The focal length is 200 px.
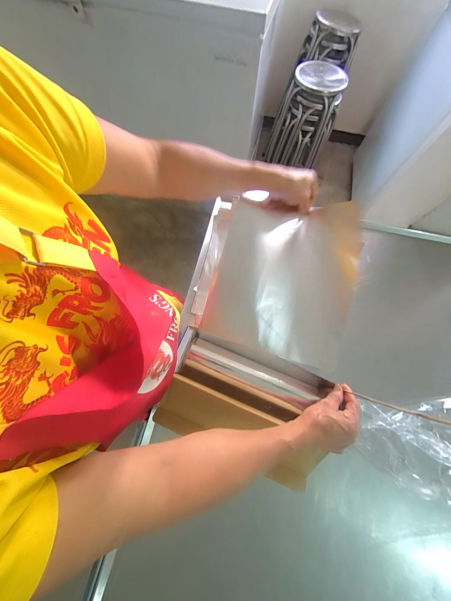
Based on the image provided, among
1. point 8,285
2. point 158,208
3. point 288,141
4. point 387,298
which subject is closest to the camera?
point 8,285

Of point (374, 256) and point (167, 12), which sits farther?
point (167, 12)

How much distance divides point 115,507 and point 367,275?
2.375 ft

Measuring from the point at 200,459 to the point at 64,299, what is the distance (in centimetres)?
25.8

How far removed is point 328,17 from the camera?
104.9 cm

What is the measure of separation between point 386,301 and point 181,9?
122.9 centimetres

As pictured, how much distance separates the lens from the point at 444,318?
55.5 cm

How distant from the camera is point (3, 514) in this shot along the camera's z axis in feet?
0.438

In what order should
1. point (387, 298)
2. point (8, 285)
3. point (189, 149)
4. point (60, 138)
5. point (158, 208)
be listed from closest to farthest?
1. point (8, 285)
2. point (60, 138)
3. point (189, 149)
4. point (387, 298)
5. point (158, 208)

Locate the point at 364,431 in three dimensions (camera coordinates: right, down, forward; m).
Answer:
(0.316, 0.299, 0.462)

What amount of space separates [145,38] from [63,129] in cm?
106.2

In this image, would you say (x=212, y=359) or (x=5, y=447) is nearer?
(x=5, y=447)

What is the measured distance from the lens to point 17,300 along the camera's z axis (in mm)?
154

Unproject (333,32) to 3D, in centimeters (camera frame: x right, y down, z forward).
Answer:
(58.2, -145.0, 109.9)

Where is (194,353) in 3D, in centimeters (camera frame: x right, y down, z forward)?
(-7.2, 12.1, 46.6)

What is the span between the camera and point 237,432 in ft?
1.073

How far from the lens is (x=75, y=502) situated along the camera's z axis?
18.1cm

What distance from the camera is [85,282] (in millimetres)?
198

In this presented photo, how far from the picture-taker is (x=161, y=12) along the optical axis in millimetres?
732

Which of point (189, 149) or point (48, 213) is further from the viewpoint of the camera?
point (189, 149)

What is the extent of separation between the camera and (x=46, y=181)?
0.175 m

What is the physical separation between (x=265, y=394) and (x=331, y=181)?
2.037m

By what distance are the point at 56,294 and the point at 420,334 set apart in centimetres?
77.9
